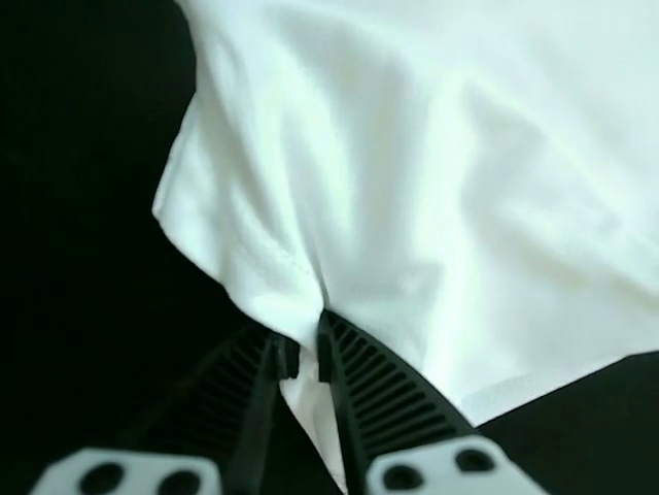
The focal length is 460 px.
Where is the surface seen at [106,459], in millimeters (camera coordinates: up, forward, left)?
(-33, 74, 37)

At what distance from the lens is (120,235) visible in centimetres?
11.6

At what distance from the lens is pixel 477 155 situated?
0.371ft

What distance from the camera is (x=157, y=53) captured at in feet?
0.333

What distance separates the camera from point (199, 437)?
0.082 metres

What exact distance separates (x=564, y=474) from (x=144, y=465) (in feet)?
0.420

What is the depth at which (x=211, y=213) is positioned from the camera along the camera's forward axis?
0.114 m

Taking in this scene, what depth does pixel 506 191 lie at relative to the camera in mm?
115

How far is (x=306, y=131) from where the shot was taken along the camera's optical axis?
11.0 centimetres

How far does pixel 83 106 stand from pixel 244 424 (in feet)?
0.254

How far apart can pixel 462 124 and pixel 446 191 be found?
0.016m

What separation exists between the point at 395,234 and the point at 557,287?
46 millimetres

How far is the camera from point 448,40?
10.4 centimetres

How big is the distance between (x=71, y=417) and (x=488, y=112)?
0.141m

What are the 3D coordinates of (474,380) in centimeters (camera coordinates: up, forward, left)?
(-3.7, 13.0, -3.8)

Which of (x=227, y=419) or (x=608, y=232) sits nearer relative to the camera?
(x=227, y=419)

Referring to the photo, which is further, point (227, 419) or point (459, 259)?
point (459, 259)

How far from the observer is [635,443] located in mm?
140

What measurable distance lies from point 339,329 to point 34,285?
0.079 meters

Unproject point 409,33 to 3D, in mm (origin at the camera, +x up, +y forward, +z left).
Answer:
(47, 103, -15)
